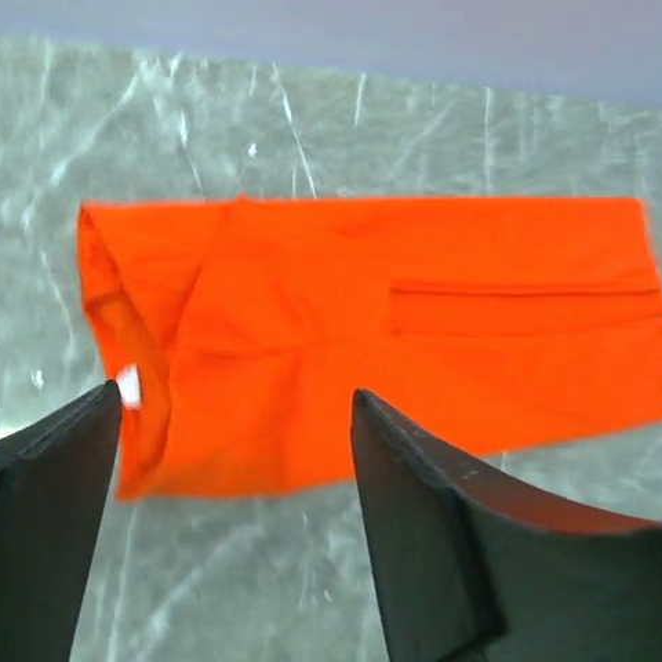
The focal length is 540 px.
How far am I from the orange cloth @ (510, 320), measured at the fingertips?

Straight-line range from the fingertips to the orange cloth @ (510, 320): 407 millimeters.

